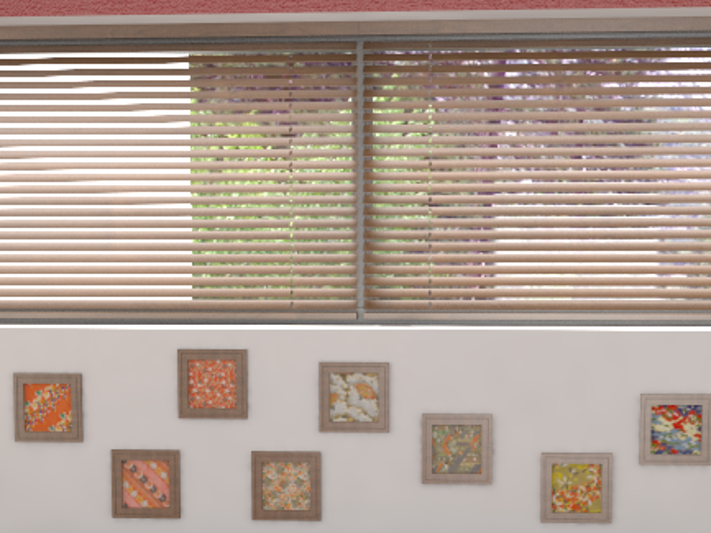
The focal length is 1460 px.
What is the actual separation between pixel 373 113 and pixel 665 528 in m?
1.50

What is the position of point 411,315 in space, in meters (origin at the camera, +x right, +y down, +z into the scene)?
(0.17, 0.15, 4.38)

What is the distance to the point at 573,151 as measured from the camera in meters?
4.35

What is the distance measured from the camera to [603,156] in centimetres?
440

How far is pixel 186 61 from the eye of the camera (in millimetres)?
4457

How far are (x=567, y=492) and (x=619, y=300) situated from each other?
63 cm

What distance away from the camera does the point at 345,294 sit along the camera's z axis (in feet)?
14.5

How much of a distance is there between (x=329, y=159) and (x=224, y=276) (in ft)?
1.58

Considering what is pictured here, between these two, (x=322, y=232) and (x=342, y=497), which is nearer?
(x=342, y=497)

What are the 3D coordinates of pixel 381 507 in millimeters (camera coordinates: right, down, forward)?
(75, 691, 4130)

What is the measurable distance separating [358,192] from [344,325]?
410 mm

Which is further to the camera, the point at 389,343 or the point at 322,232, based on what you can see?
the point at 322,232

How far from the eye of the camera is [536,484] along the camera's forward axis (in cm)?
409

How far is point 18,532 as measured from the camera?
13.9ft

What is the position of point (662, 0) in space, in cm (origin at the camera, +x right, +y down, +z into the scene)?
(86, -74, 414)

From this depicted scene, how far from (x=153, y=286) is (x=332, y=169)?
0.66 m

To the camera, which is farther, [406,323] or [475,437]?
[406,323]

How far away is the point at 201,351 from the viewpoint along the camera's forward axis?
4.17m

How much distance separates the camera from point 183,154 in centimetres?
447

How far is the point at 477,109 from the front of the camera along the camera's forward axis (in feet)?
14.6

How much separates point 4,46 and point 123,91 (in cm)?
38
